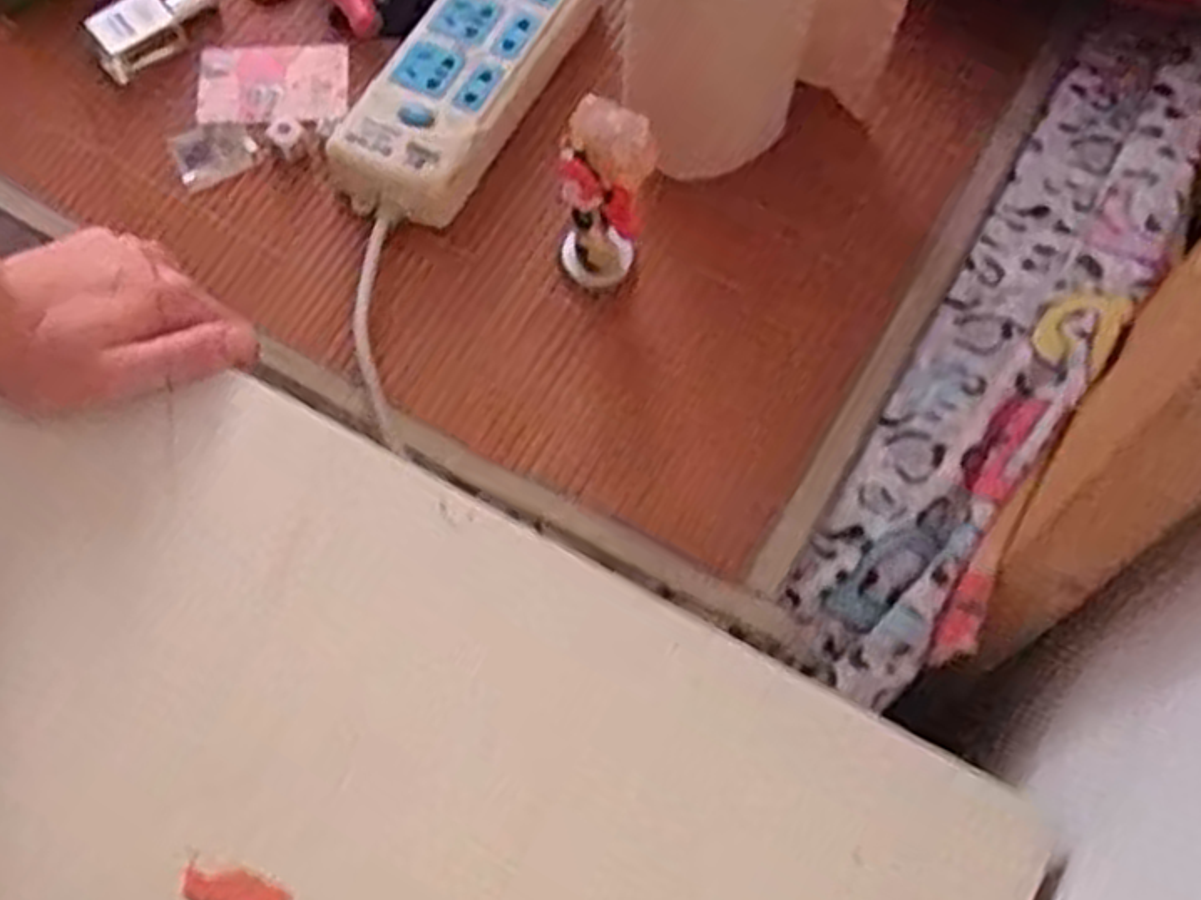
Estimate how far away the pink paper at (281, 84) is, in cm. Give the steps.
Endpoints: (196, 85), (349, 83)
Real span ≈ 9.0 cm
Apparent span = √((349 - 196)² + (85 - 83)²) = 153 px
Focal length ≈ 1240 px
Depth = focal length × real span / apparent span = 1240 × 9.0 / 153 = 72.9 cm
